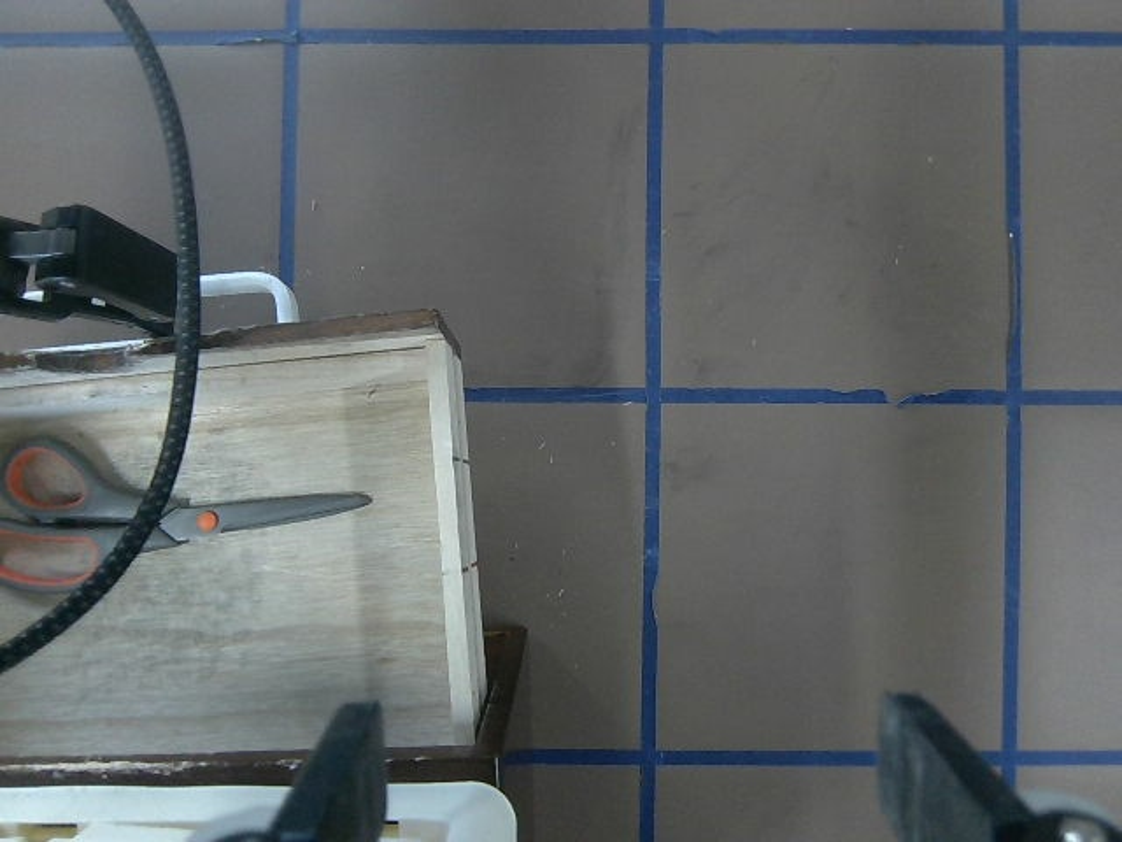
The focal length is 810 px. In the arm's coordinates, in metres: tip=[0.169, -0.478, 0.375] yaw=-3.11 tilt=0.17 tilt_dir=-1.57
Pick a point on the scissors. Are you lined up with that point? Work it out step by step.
Scissors: pixel (79, 513)
Where the gripper would land: (586, 551)
Gap right in the picture ~ -0.259 m
Gap up in the picture ~ 0.036 m
Picture right, in the arm's axes = (cos(yaw), sin(yaw)) = (cos(-3.11), sin(-3.11)) = (-1.000, -0.032)
Picture up, in the arm's axes = (-sin(yaw), cos(yaw)) = (0.032, -1.000)
Move = gap right * picture right + gap up * picture up = -0.259 * (-1.000, -0.032) + 0.036 * (0.032, -1.000) = (0.260, -0.028) m
Goal = tip + move = (0.169, -0.478) + (0.260, -0.028) = (0.429, -0.506) m
Distance to move = sqrt(0.260**2 + (-0.028)**2) = 0.262 m
Lined up (within 0.02 m)? 0.262 >= 0.02, so no
